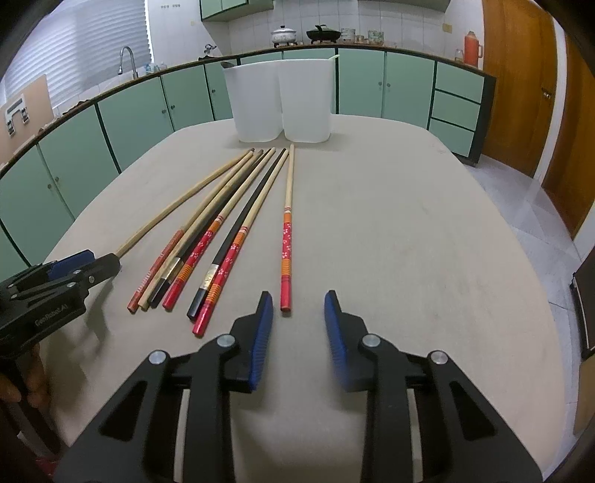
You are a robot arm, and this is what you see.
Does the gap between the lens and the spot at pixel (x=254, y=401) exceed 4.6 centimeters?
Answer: yes
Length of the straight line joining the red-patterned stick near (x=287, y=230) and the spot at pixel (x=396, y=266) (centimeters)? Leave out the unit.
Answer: 8.2
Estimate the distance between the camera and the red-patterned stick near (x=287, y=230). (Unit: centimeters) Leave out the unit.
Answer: 16.7
